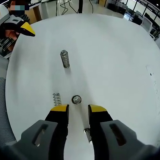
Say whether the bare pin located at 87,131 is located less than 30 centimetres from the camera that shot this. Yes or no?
Yes
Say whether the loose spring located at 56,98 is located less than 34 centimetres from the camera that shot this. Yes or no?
Yes
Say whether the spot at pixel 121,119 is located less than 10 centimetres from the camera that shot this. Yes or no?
No
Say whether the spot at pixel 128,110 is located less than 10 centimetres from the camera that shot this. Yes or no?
No
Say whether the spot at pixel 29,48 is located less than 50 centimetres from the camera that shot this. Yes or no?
Yes
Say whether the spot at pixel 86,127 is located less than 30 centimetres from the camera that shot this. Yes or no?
Yes
